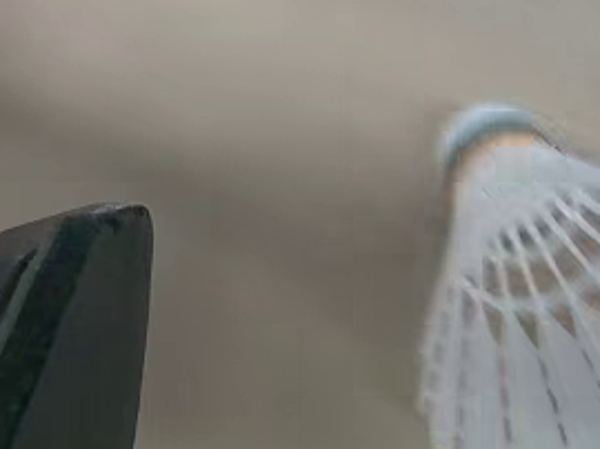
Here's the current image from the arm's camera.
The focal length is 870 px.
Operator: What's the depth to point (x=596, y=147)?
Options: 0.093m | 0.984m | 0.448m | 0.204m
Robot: 0.204m
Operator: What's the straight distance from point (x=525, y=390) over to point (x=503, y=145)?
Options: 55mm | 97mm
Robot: 55mm
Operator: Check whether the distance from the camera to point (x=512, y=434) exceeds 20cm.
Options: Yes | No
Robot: No
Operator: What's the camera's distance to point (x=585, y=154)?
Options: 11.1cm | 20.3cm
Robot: 20.3cm
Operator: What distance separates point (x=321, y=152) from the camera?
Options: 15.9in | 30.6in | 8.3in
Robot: 8.3in
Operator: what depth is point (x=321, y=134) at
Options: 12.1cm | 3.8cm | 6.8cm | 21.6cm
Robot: 21.6cm
